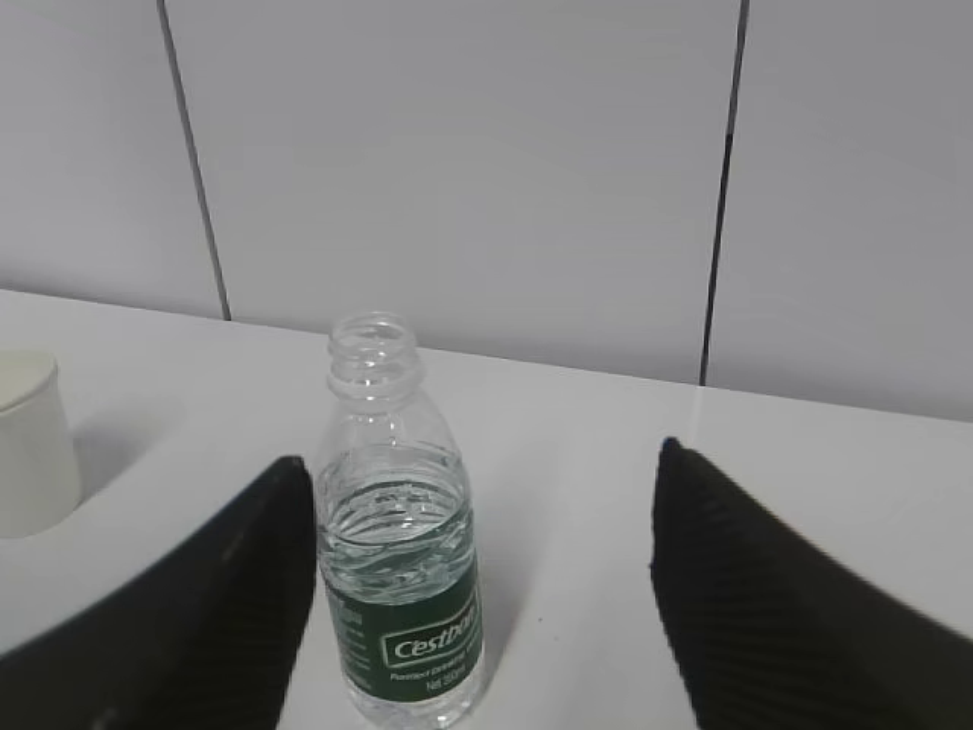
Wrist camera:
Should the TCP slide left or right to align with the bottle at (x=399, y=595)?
left
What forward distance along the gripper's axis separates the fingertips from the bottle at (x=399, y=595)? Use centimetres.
about 10.7 cm
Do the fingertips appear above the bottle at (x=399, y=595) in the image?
yes
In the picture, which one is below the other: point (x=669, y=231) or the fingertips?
the fingertips
